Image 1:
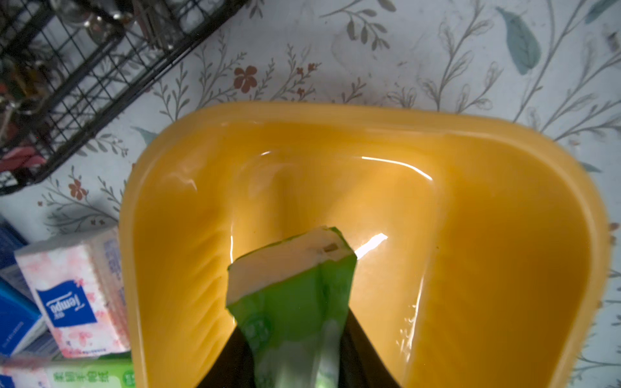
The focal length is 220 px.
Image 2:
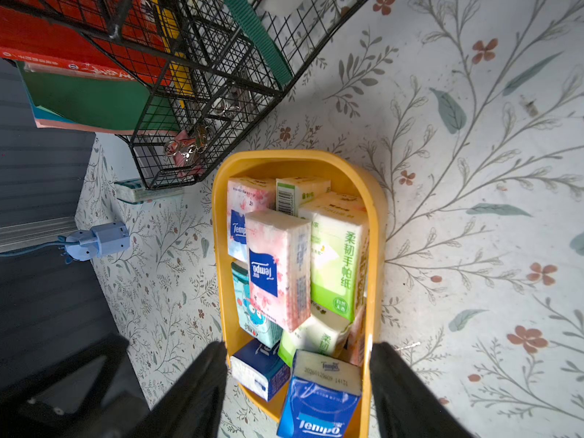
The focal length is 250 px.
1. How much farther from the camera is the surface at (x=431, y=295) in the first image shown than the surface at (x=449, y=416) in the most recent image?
0.078 meters
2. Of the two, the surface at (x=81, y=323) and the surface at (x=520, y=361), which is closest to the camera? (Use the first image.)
the surface at (x=520, y=361)
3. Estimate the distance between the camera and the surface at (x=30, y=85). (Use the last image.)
about 0.256 meters
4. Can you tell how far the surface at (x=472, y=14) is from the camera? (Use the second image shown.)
about 0.156 meters
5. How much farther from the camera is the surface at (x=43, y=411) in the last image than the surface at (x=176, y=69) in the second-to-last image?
0.033 meters
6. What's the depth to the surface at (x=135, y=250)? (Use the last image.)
about 0.569 meters
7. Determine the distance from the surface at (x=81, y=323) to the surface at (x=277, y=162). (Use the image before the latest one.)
about 0.159 meters
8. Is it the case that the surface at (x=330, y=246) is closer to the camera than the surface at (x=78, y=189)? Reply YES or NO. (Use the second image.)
YES
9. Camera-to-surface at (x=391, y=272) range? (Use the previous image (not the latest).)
about 0.143 meters
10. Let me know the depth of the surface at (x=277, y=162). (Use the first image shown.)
about 0.132 meters
